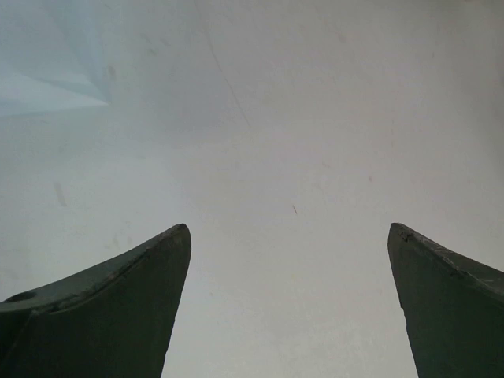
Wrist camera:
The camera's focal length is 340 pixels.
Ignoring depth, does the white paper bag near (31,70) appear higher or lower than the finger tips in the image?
higher
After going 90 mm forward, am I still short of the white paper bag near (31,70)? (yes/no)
yes
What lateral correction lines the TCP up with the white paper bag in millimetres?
213 mm left
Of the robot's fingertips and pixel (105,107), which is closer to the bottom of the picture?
the robot's fingertips
